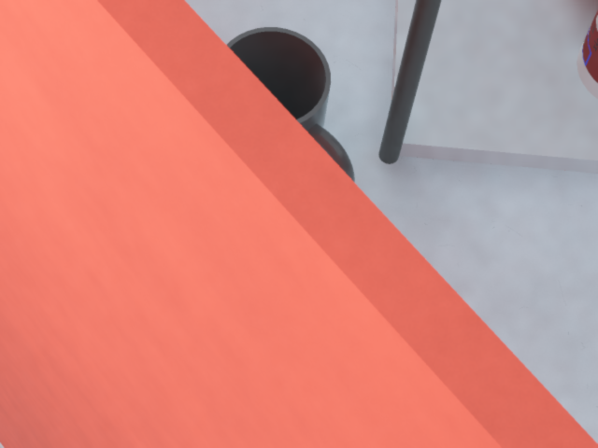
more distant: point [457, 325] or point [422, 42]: point [422, 42]
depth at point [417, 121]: 37 inches
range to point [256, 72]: 35 inches
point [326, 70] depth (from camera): 33 inches
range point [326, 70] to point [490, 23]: 7 inches
